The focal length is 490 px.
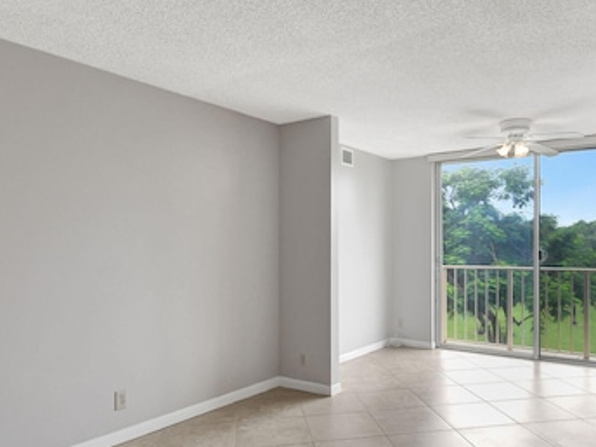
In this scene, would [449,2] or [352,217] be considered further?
[352,217]

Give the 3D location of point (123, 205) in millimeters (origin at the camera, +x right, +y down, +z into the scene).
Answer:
(-1170, -121, 3543)

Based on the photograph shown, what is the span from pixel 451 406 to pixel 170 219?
2690mm

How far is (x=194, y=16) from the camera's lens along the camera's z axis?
2.62 meters

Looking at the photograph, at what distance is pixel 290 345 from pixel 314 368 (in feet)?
1.09

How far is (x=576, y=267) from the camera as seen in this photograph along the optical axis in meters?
5.21

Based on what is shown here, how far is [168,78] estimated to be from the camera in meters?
3.60

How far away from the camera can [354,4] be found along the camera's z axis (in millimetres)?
2392

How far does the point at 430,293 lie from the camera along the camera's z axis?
608cm

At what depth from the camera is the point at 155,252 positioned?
3.73 m

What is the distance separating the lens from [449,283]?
6300 mm

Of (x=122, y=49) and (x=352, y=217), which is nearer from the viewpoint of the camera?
(x=122, y=49)

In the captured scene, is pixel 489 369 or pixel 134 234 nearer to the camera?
pixel 134 234

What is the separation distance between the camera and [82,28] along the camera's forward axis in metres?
2.83

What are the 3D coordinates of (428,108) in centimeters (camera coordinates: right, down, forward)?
(112, -97, 409)

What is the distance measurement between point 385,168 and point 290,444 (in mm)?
4011

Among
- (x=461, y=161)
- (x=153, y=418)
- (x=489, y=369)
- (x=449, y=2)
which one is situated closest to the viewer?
(x=449, y=2)

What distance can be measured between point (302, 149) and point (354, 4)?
2293mm

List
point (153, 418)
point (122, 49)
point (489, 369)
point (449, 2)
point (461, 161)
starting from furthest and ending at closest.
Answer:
1. point (461, 161)
2. point (489, 369)
3. point (153, 418)
4. point (122, 49)
5. point (449, 2)

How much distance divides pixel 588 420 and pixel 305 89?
3.27 metres

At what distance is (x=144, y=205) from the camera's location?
3.67 metres

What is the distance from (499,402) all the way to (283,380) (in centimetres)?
196

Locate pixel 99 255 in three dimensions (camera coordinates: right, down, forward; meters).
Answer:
(-1.28, 0.21, 3.40)
